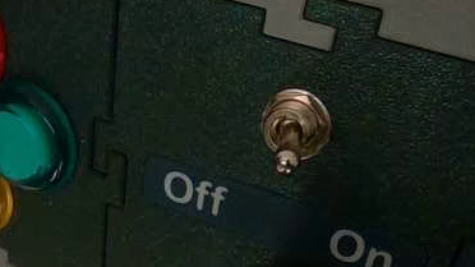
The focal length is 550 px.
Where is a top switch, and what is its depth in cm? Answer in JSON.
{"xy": [293, 134], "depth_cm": 12.5}
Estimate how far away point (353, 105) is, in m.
0.122
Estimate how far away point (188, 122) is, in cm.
13.8
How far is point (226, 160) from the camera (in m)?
0.139
